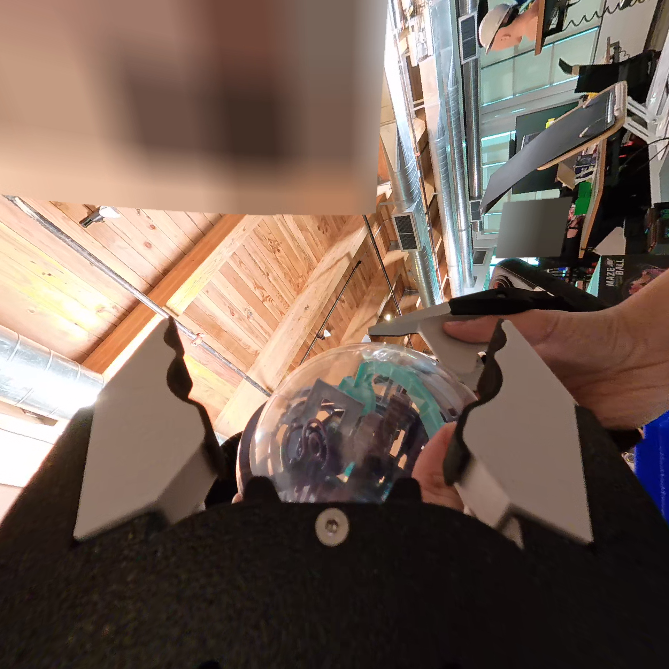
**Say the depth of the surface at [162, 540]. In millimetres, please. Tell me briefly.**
The camera sees the surface at [162, 540] at a depth of 50 mm.

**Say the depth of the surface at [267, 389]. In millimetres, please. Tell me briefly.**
The camera sees the surface at [267, 389] at a depth of 2840 mm.

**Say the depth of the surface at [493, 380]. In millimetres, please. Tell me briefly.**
The camera sees the surface at [493, 380] at a depth of 91 mm.

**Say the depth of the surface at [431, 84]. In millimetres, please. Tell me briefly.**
The camera sees the surface at [431, 84] at a depth of 4670 mm.

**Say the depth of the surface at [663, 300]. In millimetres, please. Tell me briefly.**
The camera sees the surface at [663, 300] at a depth of 160 mm.

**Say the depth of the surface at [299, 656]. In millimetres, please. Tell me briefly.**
The camera sees the surface at [299, 656] at a depth of 37 mm.

